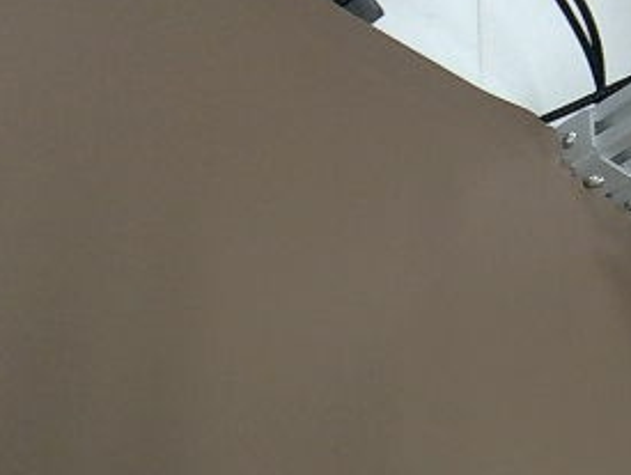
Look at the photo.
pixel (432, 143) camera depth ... 50.5 cm
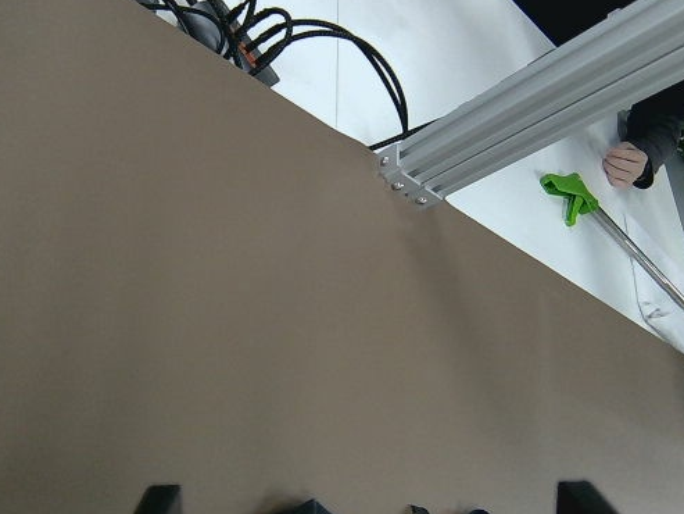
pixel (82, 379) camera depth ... 32.0 cm
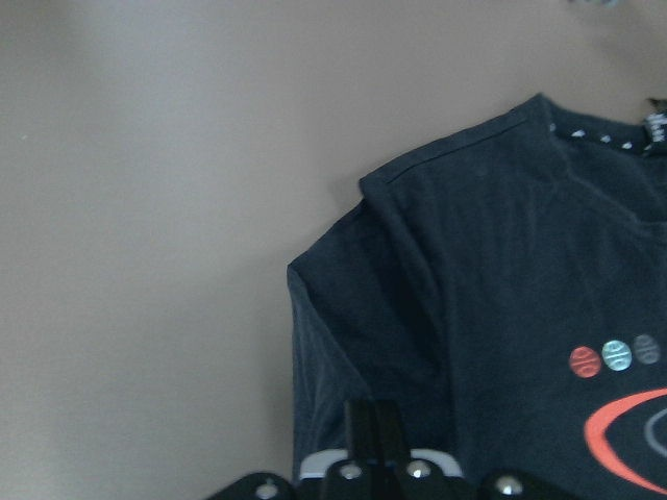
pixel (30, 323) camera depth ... 21.0 cm
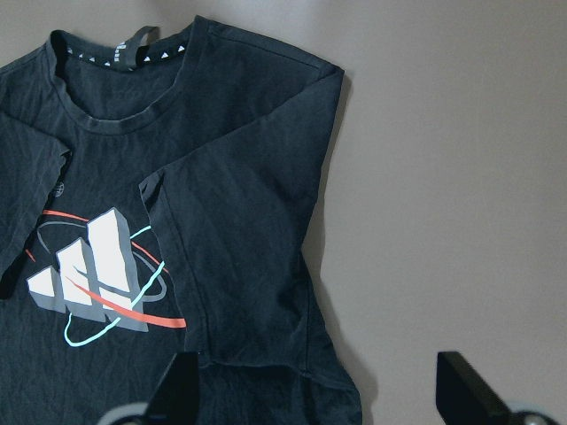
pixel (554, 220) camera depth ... 27.4 cm
